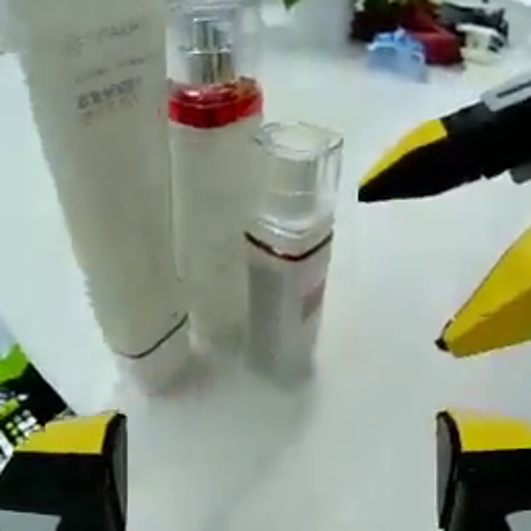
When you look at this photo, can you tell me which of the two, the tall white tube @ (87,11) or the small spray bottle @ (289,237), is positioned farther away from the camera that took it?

The small spray bottle is the farther one.

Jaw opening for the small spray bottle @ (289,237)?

I'd estimate 3.2 centimeters.

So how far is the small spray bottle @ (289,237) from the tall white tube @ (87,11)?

Just about 10.0 centimeters.

